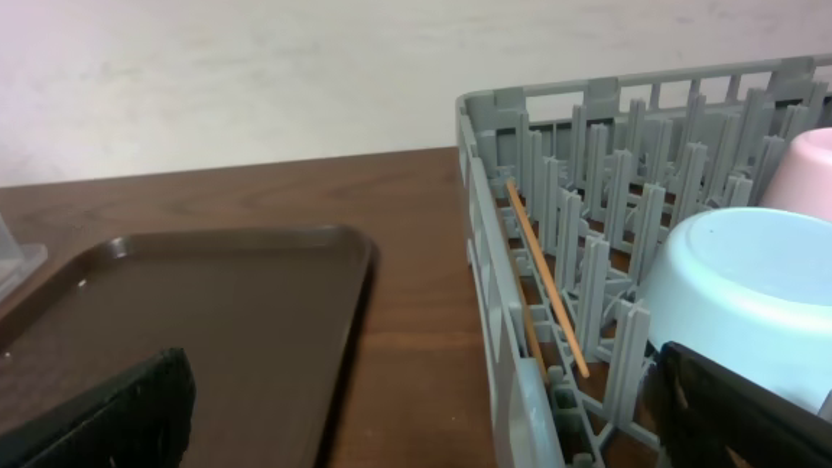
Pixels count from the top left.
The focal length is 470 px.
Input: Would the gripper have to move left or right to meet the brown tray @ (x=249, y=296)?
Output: Left, as far as I can tell.
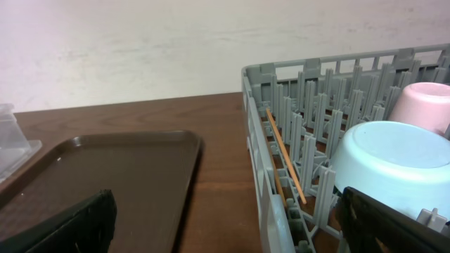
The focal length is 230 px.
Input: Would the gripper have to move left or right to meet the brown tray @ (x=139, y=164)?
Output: Left, as far as I can tell.
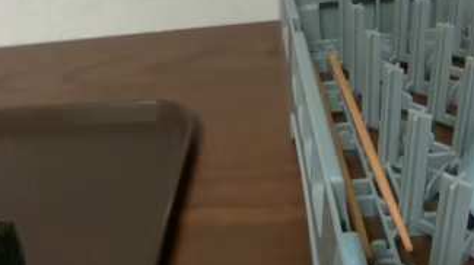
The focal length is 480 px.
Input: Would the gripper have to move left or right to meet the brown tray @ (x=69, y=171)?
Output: Left, as far as I can tell.
